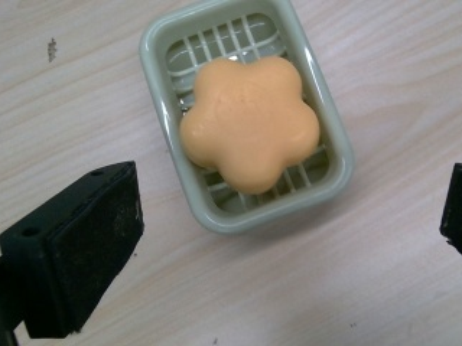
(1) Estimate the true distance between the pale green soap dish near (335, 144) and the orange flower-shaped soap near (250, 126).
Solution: That's roughly 0.044 m.
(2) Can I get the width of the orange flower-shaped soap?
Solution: Best guess: 0.064 m.
